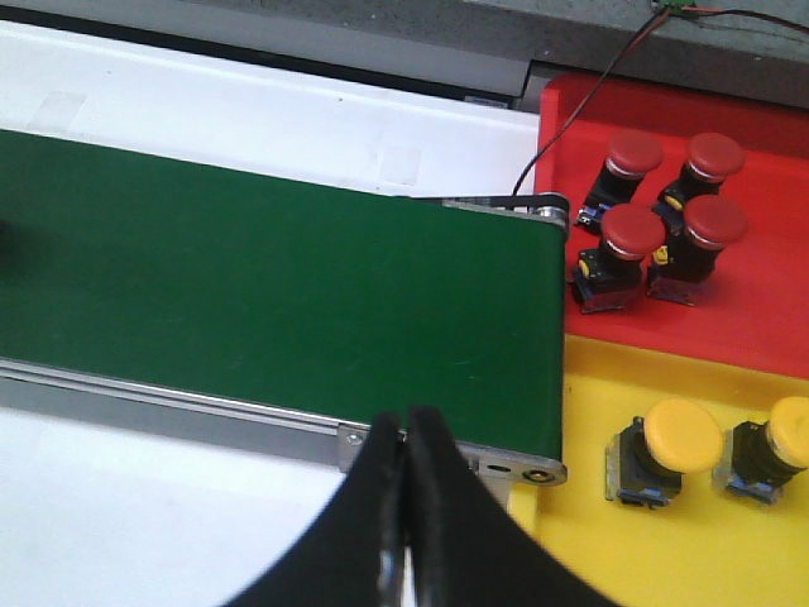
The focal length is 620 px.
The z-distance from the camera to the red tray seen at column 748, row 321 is 0.431 m.
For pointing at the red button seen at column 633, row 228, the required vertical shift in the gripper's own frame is down.
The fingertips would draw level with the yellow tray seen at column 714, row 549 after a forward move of 0.177 m.
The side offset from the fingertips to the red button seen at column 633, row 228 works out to 0.133 m to the right.
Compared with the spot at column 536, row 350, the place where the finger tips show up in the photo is lower.
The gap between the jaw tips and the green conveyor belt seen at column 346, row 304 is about 0.227 m.
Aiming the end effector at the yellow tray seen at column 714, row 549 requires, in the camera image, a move down.
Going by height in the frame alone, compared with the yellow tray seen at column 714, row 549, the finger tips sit higher.
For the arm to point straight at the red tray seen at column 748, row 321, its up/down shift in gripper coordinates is 0.101 m down.
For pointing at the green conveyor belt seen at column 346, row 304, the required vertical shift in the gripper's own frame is down.
